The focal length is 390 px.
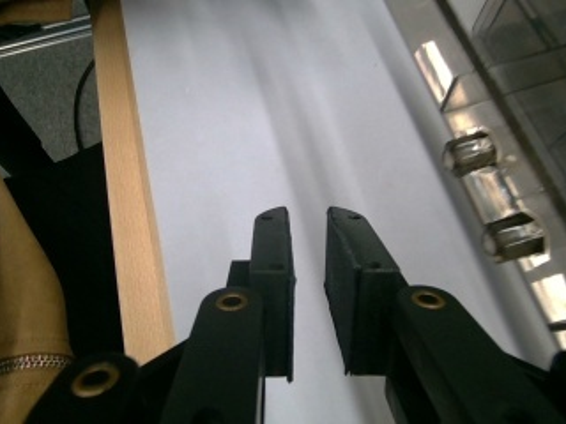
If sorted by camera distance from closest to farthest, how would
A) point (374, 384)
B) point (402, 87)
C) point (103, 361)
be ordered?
point (103, 361)
point (374, 384)
point (402, 87)

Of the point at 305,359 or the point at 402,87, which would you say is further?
the point at 402,87

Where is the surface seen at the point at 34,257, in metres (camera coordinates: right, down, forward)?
(-0.152, 0.028, 0.230)

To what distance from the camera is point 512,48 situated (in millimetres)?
196

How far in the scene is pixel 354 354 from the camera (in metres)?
0.080

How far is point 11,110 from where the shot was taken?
40.6 cm

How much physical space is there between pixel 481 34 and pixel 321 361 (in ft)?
0.639

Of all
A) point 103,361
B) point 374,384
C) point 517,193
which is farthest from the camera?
point 374,384

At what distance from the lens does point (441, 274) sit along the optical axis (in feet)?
0.578

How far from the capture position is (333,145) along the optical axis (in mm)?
202

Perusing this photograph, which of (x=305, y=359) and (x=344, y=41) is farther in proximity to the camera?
(x=344, y=41)

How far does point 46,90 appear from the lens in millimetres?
1071

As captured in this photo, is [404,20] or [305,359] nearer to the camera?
[305,359]

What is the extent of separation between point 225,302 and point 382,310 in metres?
0.031

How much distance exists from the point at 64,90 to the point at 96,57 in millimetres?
973

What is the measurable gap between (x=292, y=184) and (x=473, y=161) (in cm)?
10.3

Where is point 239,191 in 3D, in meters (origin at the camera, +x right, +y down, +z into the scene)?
(-0.022, -0.010, 0.196)

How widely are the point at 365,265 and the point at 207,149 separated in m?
0.148

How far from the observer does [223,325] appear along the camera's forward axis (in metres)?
0.064

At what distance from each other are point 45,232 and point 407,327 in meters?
0.289

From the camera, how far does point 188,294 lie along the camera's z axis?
0.587ft

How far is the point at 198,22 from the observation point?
239 mm

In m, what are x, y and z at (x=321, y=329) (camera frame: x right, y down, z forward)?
(0.017, 0.052, 0.170)
